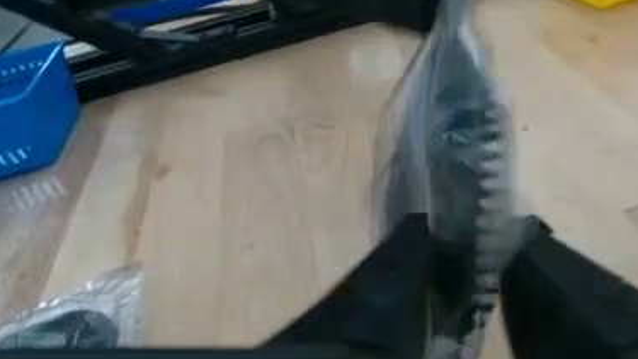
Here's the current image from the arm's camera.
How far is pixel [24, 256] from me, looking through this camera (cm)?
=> Approximately 33.6 cm.
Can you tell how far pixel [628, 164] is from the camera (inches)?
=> Looks like 10.1 in.
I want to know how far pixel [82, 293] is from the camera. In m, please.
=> About 0.296 m from the camera.
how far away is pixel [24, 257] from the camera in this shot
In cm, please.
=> Around 33.6 cm.
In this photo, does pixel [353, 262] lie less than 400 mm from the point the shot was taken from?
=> Yes.
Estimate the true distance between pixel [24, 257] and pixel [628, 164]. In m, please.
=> Roughly 0.329 m in a straight line.
